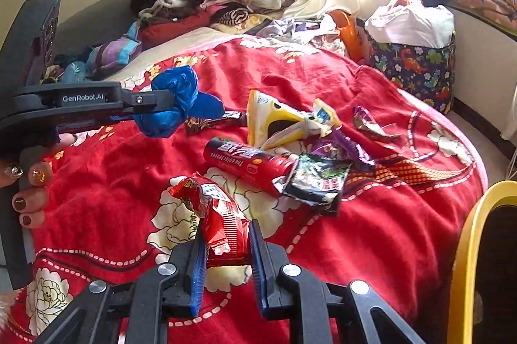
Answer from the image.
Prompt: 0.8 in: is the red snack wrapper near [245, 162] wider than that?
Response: yes

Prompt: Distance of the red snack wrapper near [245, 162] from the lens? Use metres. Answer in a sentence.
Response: The z-distance from the camera to the red snack wrapper near [245, 162] is 0.202 m.

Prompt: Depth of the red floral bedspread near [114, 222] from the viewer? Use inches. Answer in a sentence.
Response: In this image, the depth of the red floral bedspread near [114, 222] is roughly 8.6 in.

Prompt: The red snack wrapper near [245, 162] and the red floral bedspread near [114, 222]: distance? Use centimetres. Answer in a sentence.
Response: The real-world distance between the red snack wrapper near [245, 162] and the red floral bedspread near [114, 222] is approximately 15.3 cm.

